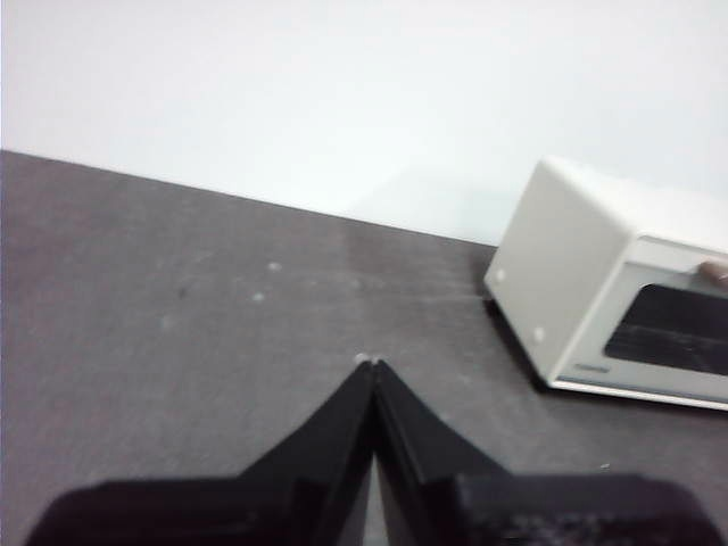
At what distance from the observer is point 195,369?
1.431ft

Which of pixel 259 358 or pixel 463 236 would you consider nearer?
pixel 259 358

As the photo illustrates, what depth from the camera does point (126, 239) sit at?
0.57 metres

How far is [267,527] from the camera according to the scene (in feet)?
0.17

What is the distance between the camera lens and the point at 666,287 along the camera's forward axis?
18.47 inches

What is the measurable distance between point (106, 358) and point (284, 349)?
5.88 inches

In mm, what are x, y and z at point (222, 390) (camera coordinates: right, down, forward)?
(-123, 96, 423)

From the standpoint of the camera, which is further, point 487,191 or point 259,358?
point 487,191

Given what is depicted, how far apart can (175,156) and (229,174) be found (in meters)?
0.07

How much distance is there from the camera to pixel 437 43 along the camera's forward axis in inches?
26.77

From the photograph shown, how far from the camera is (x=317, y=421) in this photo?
9.7 cm

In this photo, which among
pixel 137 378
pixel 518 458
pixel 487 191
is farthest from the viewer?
pixel 487 191

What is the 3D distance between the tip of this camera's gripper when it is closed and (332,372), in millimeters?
366

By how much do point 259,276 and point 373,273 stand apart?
6.05 inches

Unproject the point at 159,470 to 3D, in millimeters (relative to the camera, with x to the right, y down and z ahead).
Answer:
(-142, 132, 348)

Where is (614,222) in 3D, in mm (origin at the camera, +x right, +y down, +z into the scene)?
(214, -46, 457)

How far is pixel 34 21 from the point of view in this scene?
600 millimetres

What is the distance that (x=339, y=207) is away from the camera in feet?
2.58

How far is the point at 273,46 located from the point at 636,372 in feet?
1.86

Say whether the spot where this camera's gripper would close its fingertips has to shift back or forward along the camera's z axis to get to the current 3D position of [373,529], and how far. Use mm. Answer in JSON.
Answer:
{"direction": "forward", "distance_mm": 233}

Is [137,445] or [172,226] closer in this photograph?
[137,445]

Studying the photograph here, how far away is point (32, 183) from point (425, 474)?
0.70m

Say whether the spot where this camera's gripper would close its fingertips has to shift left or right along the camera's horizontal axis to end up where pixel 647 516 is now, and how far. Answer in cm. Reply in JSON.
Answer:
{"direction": "right", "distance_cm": 2.6}

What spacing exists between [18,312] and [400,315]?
0.37m

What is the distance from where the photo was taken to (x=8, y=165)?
2.101ft

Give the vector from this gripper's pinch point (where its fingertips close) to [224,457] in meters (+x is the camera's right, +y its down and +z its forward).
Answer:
(-0.106, 0.102, 0.247)

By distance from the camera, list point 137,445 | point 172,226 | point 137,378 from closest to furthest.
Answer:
1. point 137,445
2. point 137,378
3. point 172,226
